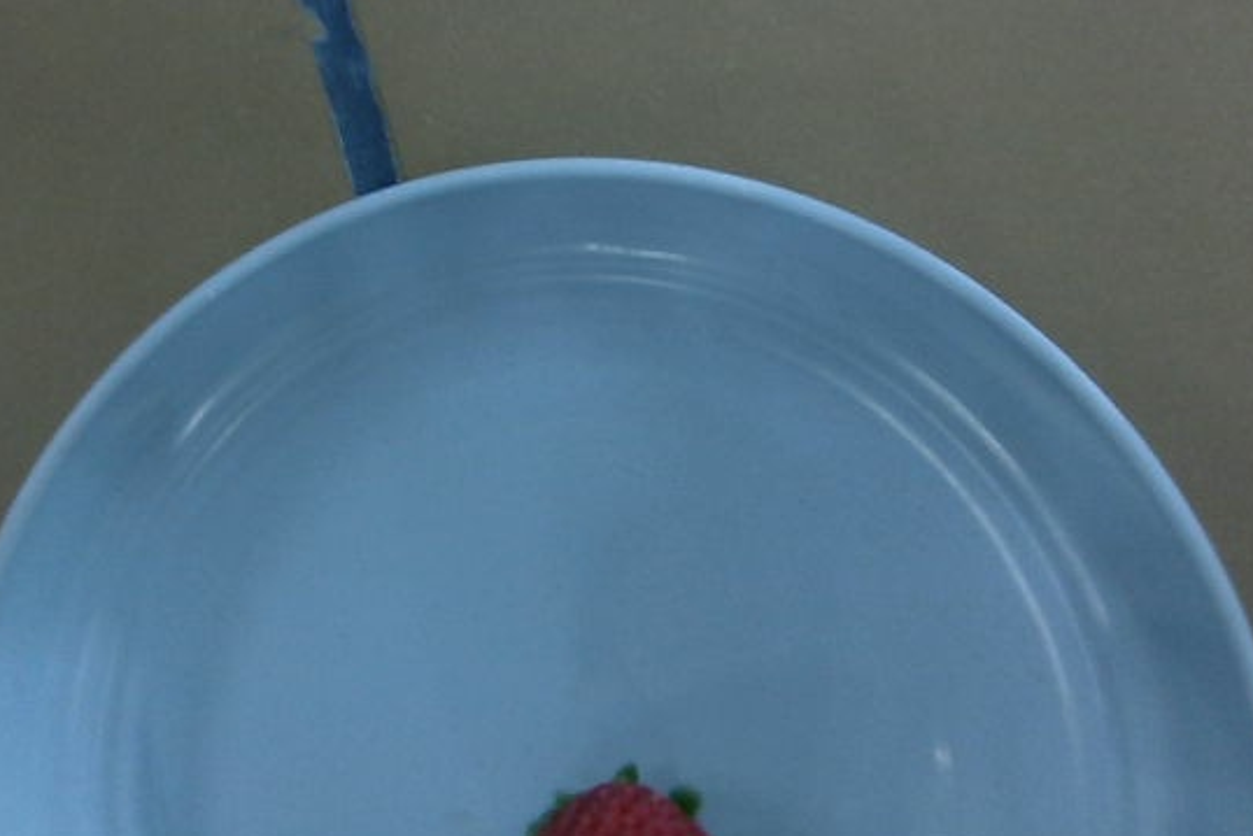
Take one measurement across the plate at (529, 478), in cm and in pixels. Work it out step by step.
Real size ≈ 18.5 cm
Edge pixels: (15, 505), (1184, 505)
Size in the image = 1184 - 15 = 1169 px
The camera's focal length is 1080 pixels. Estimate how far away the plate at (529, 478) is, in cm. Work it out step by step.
Distance from the camera = focal length × real size / size in the image = 1080 × 18.5 / 1169 = 17.1 cm
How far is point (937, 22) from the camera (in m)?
0.193
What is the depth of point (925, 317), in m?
0.174
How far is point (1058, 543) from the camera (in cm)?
17.4
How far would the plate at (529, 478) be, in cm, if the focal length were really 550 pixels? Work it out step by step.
Distance from the camera = focal length × real size / size in the image = 550 × 18.5 / 1169 = 8.7 cm
